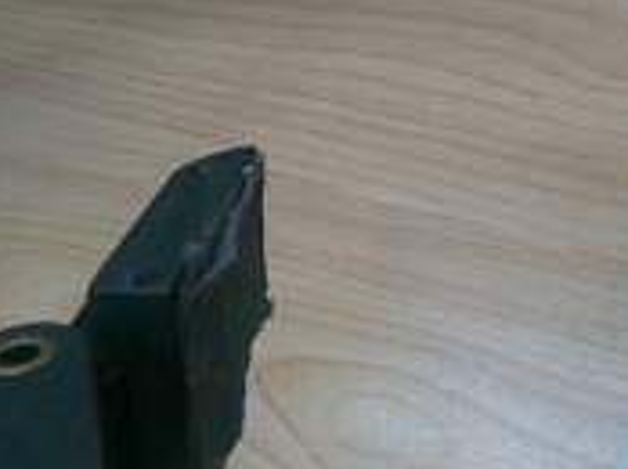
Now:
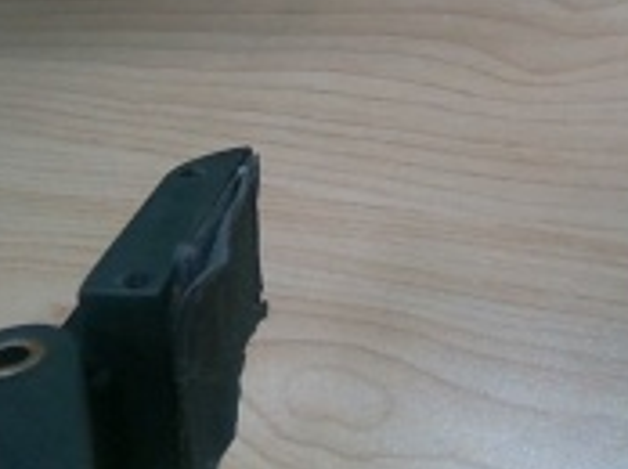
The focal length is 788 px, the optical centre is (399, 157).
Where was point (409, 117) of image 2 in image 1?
[469, 116]
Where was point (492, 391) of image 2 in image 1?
[562, 441]
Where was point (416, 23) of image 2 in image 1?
[477, 10]
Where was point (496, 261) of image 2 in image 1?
[566, 290]
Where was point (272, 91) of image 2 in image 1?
[317, 75]
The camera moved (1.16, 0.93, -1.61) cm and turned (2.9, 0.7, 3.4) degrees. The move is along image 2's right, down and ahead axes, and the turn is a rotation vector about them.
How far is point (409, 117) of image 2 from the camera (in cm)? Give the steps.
Same point in image 1: (469, 116)
Lens distortion: small
Corrected for the turn = (469, 116) rotated by (-2.9, -0.7, -3.4) degrees = (458, 152)
Disparity in x = 458 - 409 = 49 px
Pixels from centre = 458 - 399 = 59 px
Depth = (focal length · move right - pixels from centre · move ahead) / disparity = (788 · 1.16 - 59 · (-1.61)) / 49 = (914.08 - (-94.99)) / 49 = 1009.07 / 49 = 20.6 cm
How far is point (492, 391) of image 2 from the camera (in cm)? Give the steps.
Same point in image 1: (562, 441)
Lens distortion: small
Corrected for the turn = (562, 441) rotated by (-2.9, -0.7, -3.4) degrees = (573, 476)
Disparity in y = 476 - 391 = 85 px
Pixels from centre = 476 - 157 = 319 px
Depth = (focal length · move down - pixels from centre · move ahead) / disparity = (788 · 0.93 - 319 · (-1.61)) / 85 = (732.84 - (-513.59)) / 85 = 1246.43 / 85 = 14.7 cm
